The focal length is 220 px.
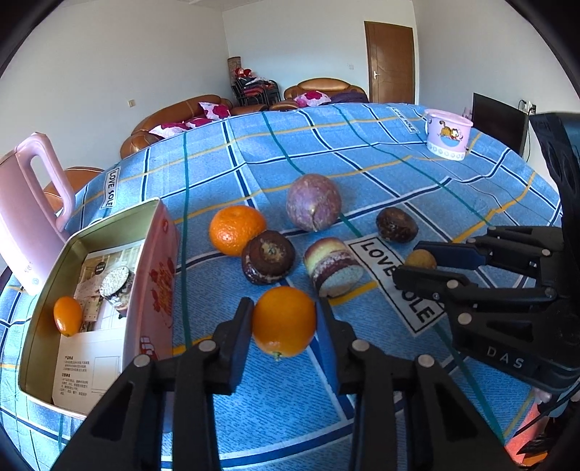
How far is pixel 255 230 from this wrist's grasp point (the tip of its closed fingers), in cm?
6.4

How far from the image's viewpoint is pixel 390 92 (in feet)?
9.831

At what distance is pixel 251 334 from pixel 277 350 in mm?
16

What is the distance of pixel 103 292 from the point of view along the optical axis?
12.8 centimetres

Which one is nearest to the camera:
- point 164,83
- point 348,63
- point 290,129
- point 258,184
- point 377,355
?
point 377,355

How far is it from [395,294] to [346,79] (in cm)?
432.6

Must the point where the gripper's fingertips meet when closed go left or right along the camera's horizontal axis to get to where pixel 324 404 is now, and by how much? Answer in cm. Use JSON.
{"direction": "right", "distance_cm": 2.2}

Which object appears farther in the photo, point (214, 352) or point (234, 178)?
point (234, 178)

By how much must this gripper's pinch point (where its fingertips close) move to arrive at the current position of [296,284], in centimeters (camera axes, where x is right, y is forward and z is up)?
(0.9, 2.5, 0.8)

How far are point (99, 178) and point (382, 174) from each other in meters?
0.496

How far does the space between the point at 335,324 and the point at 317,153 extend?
0.293 meters

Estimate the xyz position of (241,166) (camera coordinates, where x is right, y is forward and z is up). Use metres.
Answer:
(-0.060, 0.297, 0.116)

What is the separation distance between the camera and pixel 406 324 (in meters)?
0.121

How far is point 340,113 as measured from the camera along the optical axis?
0.381 m

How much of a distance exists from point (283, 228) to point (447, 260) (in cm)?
14.2

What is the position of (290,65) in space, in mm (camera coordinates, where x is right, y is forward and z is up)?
(124, 3019, 3323)

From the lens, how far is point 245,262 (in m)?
0.148

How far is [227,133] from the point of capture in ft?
1.141

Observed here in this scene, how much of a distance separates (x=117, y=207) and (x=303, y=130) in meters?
0.347

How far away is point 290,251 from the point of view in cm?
16.0

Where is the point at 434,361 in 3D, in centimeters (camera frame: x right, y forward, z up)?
(5.6, 6.1, -4.3)

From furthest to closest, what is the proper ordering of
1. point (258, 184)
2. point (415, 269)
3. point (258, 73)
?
point (258, 73), point (258, 184), point (415, 269)

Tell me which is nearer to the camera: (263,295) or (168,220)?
(263,295)

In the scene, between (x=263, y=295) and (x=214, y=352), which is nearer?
(x=214, y=352)

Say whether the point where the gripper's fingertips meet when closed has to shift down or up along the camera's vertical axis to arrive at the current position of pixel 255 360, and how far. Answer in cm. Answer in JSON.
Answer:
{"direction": "down", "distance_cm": 3.1}

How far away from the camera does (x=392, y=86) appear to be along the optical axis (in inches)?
114.24

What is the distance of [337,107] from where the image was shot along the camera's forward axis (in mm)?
391
